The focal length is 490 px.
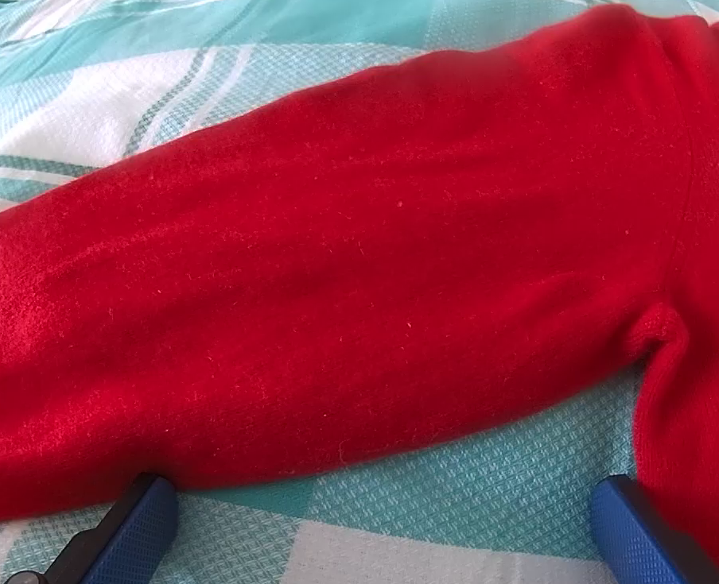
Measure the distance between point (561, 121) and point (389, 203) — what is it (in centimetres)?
7.0

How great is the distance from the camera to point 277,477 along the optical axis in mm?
95

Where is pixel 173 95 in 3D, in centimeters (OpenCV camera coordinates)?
(-7.3, -7.8, 17.2)

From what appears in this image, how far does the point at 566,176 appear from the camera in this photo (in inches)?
5.17

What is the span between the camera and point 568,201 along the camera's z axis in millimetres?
126

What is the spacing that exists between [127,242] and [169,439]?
0.057 meters

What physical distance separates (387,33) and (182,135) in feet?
0.304

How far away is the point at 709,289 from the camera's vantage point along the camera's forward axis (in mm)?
108

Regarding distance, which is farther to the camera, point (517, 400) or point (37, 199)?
point (37, 199)

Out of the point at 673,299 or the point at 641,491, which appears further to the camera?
the point at 673,299

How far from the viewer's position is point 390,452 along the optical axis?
0.096 m

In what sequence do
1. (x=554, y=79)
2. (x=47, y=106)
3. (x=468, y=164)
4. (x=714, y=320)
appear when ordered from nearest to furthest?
1. (x=714, y=320)
2. (x=468, y=164)
3. (x=554, y=79)
4. (x=47, y=106)

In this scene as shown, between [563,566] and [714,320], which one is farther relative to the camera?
[714,320]

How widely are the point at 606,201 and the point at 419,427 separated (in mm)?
84

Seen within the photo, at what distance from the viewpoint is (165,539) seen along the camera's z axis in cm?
8.6

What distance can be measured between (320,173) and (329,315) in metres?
0.046

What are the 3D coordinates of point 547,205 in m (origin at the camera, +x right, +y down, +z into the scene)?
(0.051, -0.024, 0.125)

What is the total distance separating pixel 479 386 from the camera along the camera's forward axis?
99 mm

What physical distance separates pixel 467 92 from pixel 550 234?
6.4cm

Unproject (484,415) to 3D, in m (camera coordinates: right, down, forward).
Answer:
(0.026, 0.025, 0.098)

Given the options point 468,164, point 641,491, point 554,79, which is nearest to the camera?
point 641,491

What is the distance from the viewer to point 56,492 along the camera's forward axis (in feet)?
0.304

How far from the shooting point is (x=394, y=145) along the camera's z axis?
0.140 metres
